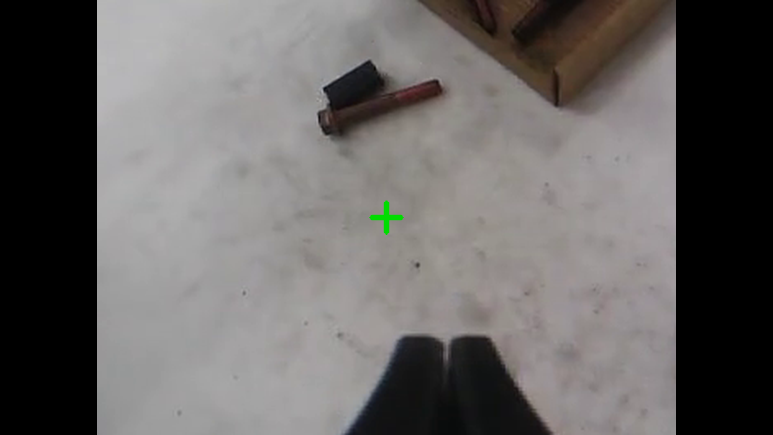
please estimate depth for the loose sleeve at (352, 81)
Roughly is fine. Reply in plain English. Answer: Roughly 0.47 meters from the viewpoint.
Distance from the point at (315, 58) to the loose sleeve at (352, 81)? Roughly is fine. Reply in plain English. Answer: Straight line: 0.04 meters.
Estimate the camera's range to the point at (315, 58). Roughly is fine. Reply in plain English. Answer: Maybe 0.50 meters.
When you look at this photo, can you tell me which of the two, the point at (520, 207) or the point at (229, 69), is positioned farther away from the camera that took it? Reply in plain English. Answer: Looks like the point at (229, 69).
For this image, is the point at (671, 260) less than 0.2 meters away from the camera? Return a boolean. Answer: false
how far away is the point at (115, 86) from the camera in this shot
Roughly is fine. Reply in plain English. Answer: Approximately 0.54 meters.
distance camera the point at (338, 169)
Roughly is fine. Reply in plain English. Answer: About 0.47 meters.
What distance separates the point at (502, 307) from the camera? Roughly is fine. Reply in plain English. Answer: It's 0.41 meters away.
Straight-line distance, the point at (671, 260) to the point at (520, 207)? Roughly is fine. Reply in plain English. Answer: About 0.08 meters.
